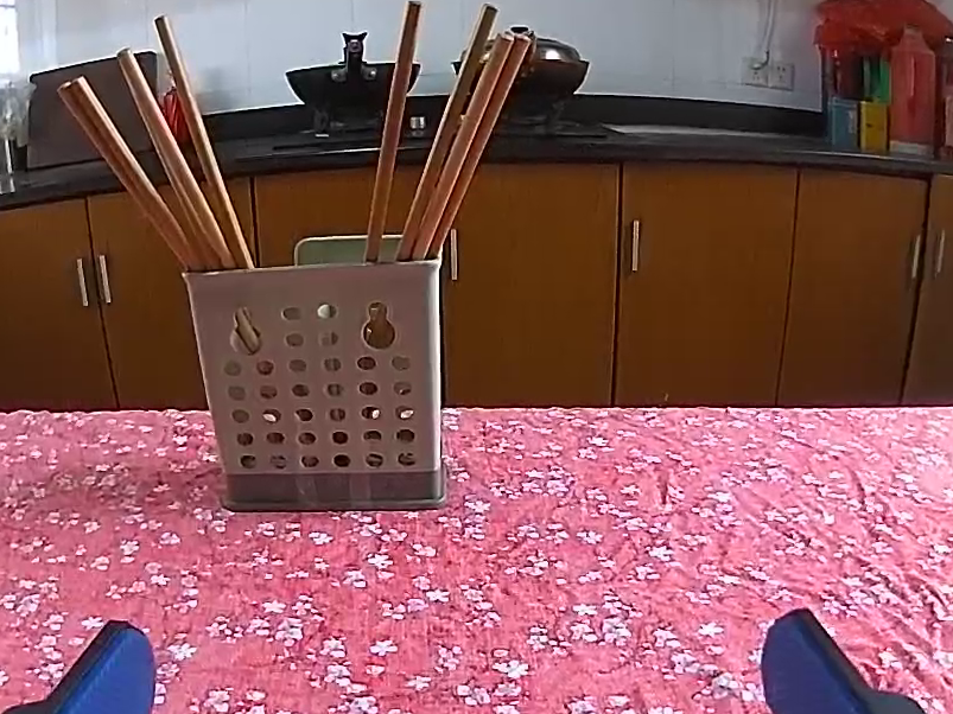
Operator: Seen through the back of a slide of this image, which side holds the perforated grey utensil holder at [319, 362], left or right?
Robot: right
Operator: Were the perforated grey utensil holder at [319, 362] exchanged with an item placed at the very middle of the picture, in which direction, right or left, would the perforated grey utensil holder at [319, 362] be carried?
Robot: right
